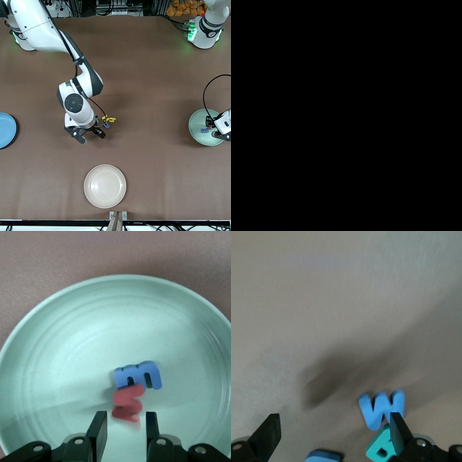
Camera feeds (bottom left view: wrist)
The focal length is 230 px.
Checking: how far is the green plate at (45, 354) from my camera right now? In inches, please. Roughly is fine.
The camera is 7 inches from the green plate at (45, 354).
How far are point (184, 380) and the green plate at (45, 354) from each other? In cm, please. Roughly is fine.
I'd say 12 centimeters.
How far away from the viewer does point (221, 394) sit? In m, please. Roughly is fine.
Maybe 0.19 meters.
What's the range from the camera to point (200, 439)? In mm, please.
200 millimeters.
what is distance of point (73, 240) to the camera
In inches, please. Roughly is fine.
7 inches.
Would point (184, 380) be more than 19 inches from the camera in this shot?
No.
